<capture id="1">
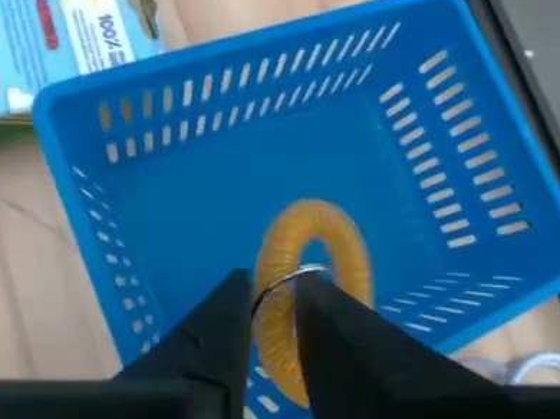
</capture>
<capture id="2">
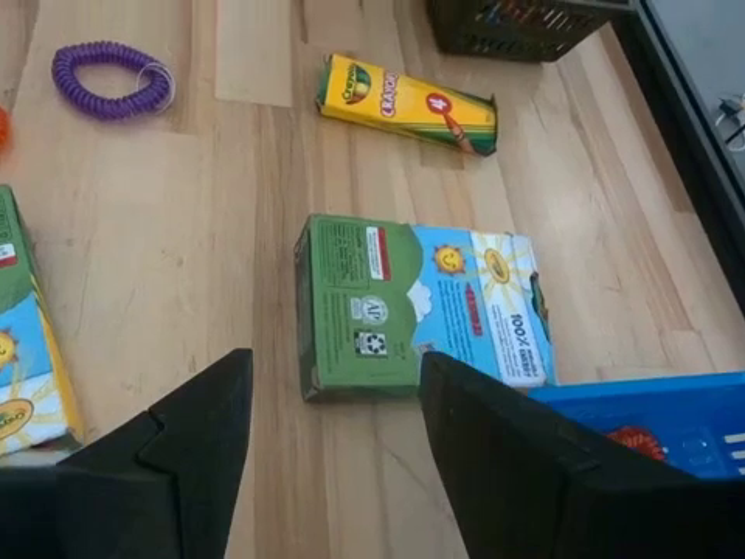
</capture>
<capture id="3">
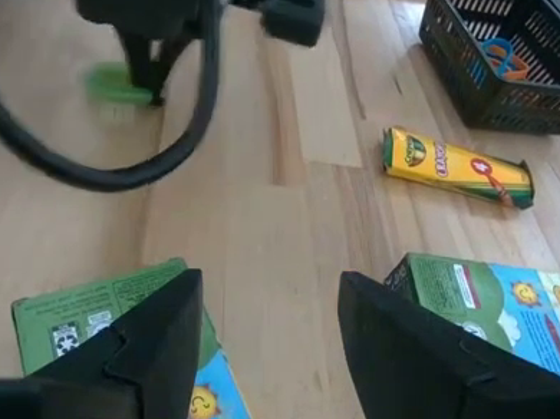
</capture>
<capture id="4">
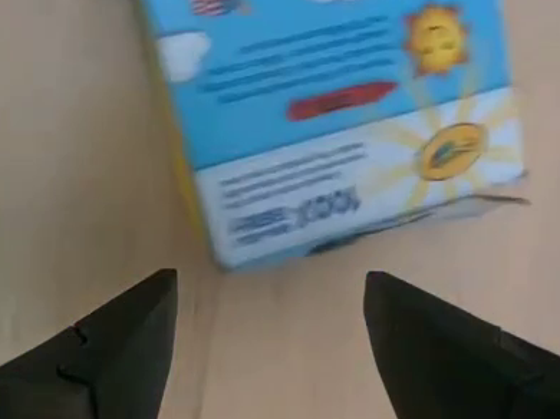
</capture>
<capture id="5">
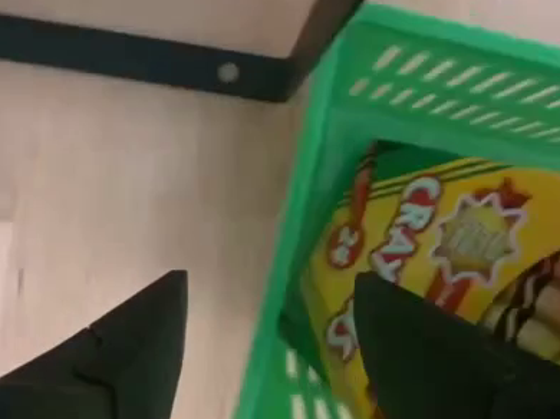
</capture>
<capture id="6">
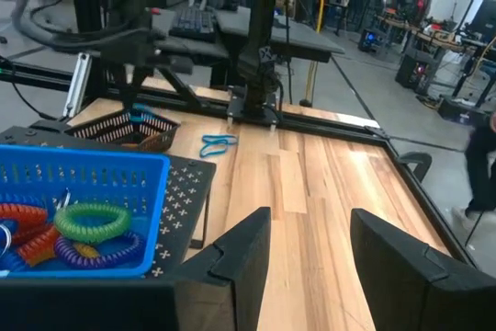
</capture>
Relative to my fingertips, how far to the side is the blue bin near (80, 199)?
17.4 centimetres left or so.
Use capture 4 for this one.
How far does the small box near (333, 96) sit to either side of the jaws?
About 0.9 centimetres right, I think.
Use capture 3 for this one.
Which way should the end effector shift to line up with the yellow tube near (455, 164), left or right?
Right, no doubt.
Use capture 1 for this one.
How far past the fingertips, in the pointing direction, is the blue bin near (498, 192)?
That'd be 7.0 centimetres.
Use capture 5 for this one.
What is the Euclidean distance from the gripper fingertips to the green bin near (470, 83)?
My estimate: 8.0 centimetres.
